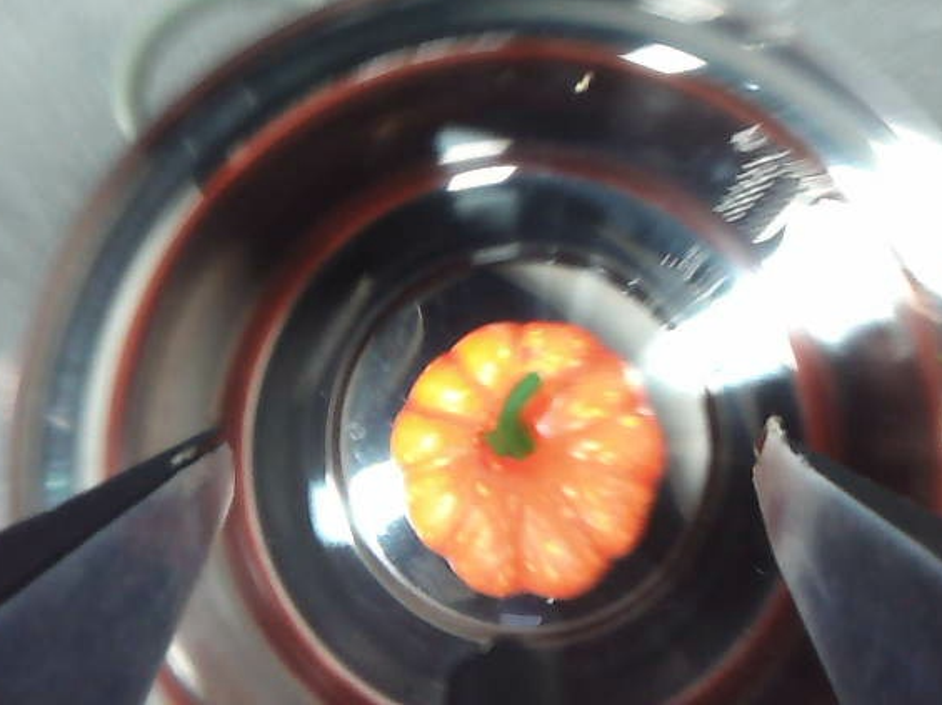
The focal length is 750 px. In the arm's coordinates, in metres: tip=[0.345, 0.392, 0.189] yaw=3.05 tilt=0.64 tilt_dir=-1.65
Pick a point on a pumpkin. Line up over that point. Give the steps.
Pumpkin: at (527, 459)
Where the gripper would land: (495, 468)
Offset right in the image ≈ 0.009 m
Offset up in the image ≈ 0.003 m
Image right, in the arm's axes = (cos(yaw), sin(yaw)) = (cos(3.05), sin(3.05)) = (-0.996, 0.091)
Image up, in the arm's axes = (-sin(yaw), cos(yaw)) = (-0.091, -0.996)
Move = offset right · image right + offset up · image up = 0.009 · (-0.996, 0.091) + 0.003 · (-0.091, -0.996) = (-0.009, -0.002) m
New position = tip + move = (0.345, 0.392) + (-0.009, -0.002) = (0.336, 0.390) m
Length of the move = √((-0.009)² + (-0.002)²) = 0.009 m
Already lined up (within 0.02 m)? 0.009 < 0.02, so yes
